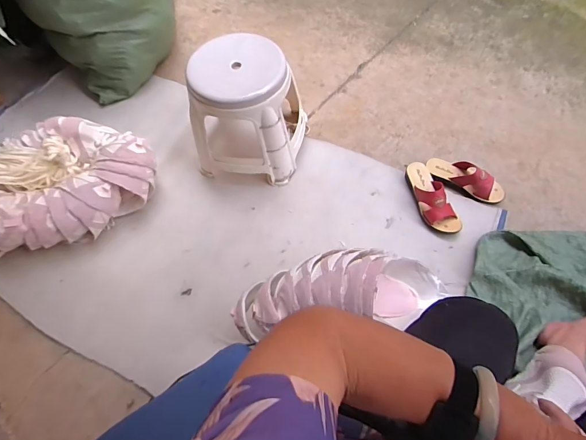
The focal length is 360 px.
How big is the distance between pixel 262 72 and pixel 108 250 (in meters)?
0.623

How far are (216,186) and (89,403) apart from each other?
593 millimetres

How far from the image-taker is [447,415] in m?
0.290

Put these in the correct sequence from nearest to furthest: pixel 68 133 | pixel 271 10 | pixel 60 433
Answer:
1. pixel 60 433
2. pixel 68 133
3. pixel 271 10

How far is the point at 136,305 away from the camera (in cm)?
95.5

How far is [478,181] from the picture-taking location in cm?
100.4

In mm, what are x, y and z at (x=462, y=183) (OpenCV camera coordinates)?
(508, -111, 1036)

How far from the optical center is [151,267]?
3.242 feet

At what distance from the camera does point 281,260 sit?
97.5cm

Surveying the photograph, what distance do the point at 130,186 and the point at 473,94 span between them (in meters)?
1.166

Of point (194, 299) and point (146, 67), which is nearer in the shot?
point (194, 299)

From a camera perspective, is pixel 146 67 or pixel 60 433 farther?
pixel 146 67

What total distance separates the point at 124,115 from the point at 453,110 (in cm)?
112.1

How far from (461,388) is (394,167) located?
865 mm

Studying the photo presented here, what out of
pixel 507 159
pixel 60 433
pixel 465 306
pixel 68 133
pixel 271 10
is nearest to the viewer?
pixel 465 306

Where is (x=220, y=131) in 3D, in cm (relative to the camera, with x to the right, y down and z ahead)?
(-22.7, -28.8, 116.1)

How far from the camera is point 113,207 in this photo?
987mm

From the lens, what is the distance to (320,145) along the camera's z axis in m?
1.143

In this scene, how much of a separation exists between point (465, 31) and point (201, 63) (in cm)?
115.8

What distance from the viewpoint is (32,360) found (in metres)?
0.913

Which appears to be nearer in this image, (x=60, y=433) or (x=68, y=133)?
(x=60, y=433)

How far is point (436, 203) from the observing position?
967 millimetres

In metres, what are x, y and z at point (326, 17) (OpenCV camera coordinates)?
(0.145, -0.858, 1.456)
